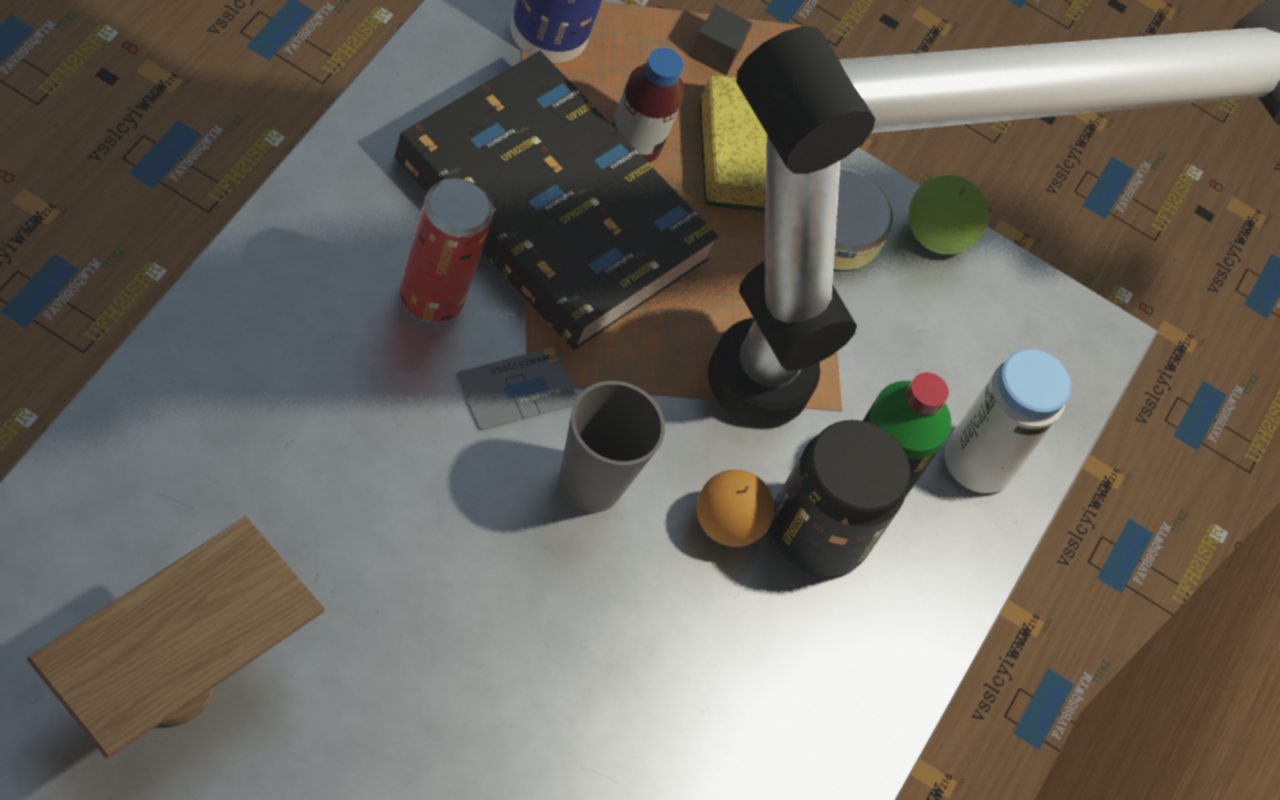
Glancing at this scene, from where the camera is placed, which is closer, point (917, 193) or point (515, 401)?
point (515, 401)

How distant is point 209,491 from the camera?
76.02 inches

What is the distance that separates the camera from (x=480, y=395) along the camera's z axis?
6.642 feet

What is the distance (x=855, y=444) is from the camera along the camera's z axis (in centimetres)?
195.2

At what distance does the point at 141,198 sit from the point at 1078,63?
130.0 centimetres

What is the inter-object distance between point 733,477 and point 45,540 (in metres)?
0.518

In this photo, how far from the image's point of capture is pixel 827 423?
209.0 centimetres

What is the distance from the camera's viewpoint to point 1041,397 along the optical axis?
6.499 feet

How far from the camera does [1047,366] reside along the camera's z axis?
1.997 metres

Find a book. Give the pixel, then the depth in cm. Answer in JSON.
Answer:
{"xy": [560, 197], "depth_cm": 209.6}

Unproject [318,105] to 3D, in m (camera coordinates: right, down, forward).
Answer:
(-0.360, -0.330, 2.881)

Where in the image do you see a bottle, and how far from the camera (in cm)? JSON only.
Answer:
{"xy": [651, 102], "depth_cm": 210.5}

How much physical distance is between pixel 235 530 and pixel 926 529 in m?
0.570

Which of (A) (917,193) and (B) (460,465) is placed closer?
(B) (460,465)

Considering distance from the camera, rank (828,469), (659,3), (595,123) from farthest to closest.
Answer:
(659,3)
(595,123)
(828,469)

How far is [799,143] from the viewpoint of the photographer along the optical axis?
1.658 m

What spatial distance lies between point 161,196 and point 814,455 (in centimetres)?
108.9

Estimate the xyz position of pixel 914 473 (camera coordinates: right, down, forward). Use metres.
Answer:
(0.215, 0.058, 2.019)

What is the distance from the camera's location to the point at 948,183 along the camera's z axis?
2.166 m
